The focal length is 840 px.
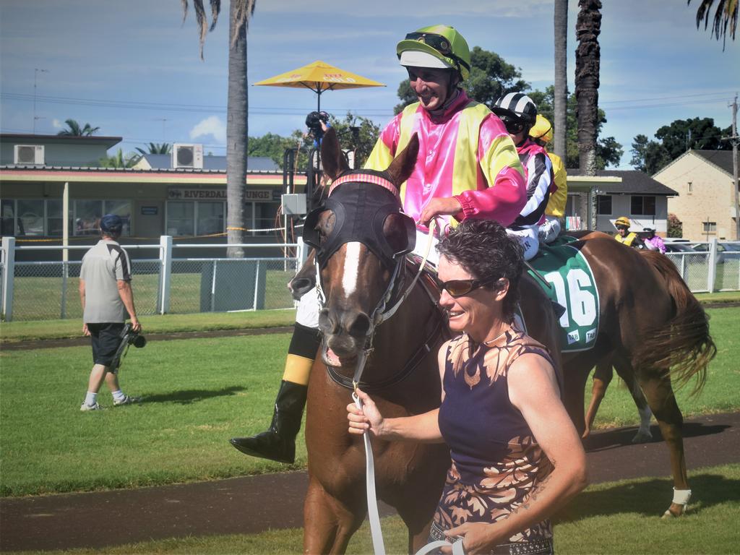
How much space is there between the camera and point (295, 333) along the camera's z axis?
4070 millimetres

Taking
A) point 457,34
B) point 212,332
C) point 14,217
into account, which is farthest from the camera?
point 14,217

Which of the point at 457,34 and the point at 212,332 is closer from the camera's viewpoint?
the point at 457,34

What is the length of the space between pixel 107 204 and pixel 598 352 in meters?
29.9

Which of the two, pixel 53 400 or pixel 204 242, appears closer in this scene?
pixel 53 400

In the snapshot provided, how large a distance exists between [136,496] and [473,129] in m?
3.73

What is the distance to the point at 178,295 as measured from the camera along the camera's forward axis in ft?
56.3

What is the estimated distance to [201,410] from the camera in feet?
28.5

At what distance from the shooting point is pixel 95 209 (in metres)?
32.9

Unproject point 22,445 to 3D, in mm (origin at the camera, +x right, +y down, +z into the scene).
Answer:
(-2974, 1439, 7176)

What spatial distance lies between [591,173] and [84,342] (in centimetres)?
1027

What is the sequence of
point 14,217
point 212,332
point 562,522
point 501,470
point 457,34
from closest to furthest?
point 501,470 → point 457,34 → point 562,522 → point 212,332 → point 14,217

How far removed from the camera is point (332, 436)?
3375 mm

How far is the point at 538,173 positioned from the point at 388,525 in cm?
247

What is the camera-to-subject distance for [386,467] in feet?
10.9

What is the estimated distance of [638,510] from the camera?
19.5ft

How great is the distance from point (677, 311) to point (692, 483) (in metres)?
1.41

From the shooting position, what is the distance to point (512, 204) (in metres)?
3.63

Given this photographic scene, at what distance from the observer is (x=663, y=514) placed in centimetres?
583

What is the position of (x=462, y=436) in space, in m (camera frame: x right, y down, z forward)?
(0.29, 0.50, 2.63)

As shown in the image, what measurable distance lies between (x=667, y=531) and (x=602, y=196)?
157 ft

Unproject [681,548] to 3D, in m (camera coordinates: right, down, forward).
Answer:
(1.91, 1.66, 5.13)

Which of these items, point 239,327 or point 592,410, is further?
point 239,327
